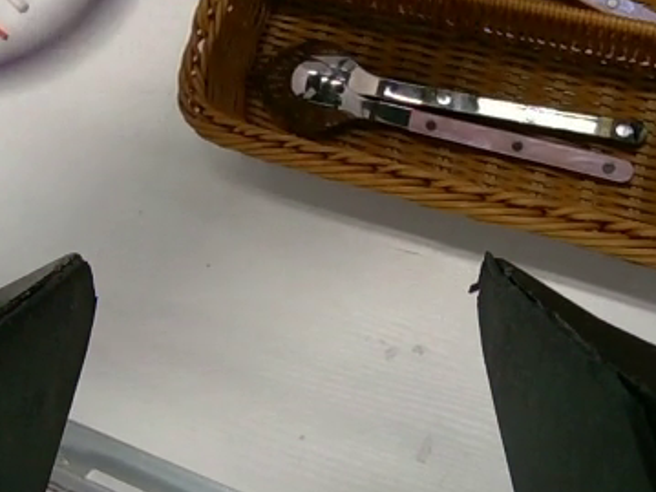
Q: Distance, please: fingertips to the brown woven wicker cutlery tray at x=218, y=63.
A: 10.5 in
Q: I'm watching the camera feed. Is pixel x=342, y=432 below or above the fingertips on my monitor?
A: below
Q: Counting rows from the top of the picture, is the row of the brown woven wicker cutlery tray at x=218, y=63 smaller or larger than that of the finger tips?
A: smaller
